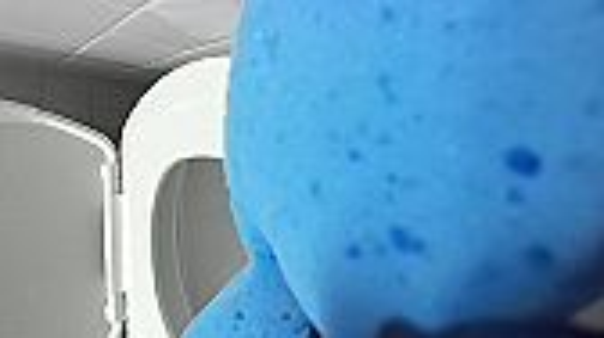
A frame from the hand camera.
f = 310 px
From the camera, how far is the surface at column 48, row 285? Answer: ~38.4 cm
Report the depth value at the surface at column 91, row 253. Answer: ~40.6 cm
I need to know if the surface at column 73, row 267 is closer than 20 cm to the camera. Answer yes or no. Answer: no
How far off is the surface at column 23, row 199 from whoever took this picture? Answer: ~37.6 cm
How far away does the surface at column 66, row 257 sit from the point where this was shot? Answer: ~39.4 cm
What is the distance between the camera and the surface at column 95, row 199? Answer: ~41.1 cm
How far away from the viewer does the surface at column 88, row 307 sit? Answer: ~40.2 cm
